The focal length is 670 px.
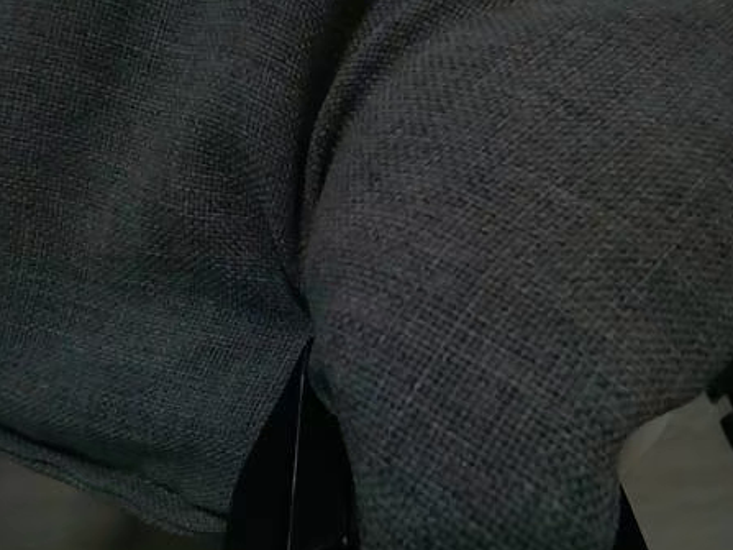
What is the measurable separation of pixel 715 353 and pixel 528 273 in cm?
2.2

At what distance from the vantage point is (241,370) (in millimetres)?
107

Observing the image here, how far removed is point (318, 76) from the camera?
0.319 feet

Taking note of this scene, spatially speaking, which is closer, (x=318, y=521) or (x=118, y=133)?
(x=318, y=521)

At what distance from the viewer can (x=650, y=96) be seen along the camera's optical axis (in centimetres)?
7.6

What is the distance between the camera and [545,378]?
6.1 centimetres

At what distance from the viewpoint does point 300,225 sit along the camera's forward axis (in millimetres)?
97

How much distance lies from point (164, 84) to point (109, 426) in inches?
2.19

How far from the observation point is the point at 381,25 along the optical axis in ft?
0.293

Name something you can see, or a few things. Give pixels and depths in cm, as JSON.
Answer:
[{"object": "grey cloth", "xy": [466, 357], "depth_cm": 6.2}]

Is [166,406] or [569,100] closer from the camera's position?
[569,100]

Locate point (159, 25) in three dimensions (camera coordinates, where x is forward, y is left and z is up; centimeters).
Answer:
(10.2, 3.3, 3.9)

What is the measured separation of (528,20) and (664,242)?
3.5 centimetres

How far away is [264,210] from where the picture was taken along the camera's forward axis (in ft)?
0.327

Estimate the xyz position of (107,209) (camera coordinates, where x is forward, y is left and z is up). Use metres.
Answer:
(0.103, 0.041, 0.010)

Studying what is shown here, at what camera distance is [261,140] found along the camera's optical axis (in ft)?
0.320
